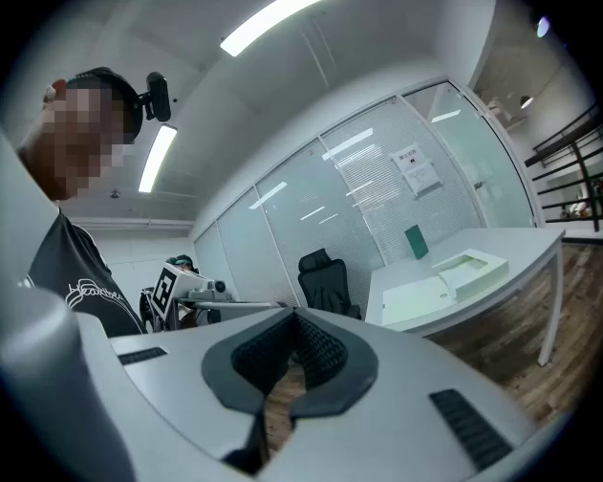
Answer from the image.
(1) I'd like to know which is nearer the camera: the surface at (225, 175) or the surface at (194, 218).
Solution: surface at (225, 175)
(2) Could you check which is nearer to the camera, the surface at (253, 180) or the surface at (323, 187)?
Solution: surface at (323, 187)
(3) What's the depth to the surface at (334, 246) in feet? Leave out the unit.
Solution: 5.2
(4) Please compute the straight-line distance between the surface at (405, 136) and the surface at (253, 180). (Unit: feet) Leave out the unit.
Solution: 6.8
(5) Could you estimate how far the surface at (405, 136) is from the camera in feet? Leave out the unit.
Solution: 3.8
